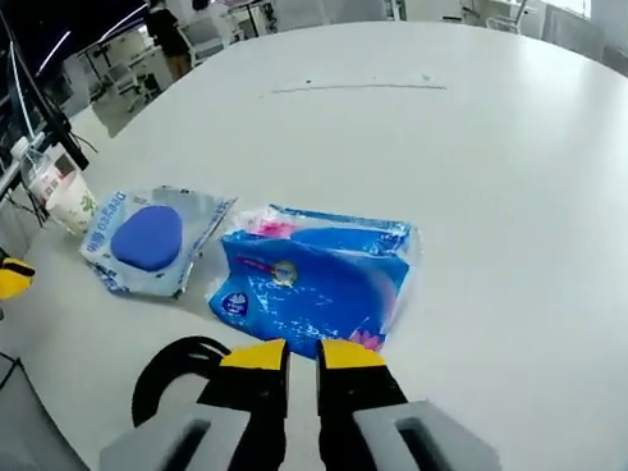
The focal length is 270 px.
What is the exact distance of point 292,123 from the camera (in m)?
0.332

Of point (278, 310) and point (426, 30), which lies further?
point (426, 30)

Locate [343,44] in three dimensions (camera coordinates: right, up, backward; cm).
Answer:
(8.2, 46.8, -54.4)

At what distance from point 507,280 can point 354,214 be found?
5.33 inches

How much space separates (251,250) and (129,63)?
4871mm

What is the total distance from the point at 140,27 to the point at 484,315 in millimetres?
5788

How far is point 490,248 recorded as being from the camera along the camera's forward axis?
176mm

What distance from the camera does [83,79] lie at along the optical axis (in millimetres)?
2807

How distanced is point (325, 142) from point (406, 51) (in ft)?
1.214

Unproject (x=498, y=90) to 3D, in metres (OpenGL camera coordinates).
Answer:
(0.300, 0.222, -0.310)

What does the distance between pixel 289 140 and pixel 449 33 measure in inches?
25.59

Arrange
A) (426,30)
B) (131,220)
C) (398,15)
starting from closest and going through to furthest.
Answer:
(131,220)
(426,30)
(398,15)

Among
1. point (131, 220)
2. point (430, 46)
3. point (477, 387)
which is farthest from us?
point (430, 46)

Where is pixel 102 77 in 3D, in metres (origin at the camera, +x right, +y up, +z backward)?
(-3.783, 2.827, -3.126)

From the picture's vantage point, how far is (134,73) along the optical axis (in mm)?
3076

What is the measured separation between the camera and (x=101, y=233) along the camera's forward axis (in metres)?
0.261

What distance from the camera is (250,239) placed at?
0.593 feet

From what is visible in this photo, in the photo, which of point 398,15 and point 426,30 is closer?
point 426,30

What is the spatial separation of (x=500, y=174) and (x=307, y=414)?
260 mm

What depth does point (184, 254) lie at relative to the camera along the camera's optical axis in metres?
0.220

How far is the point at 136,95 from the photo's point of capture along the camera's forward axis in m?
3.355

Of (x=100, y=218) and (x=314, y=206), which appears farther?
(x=100, y=218)

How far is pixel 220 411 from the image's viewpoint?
56mm
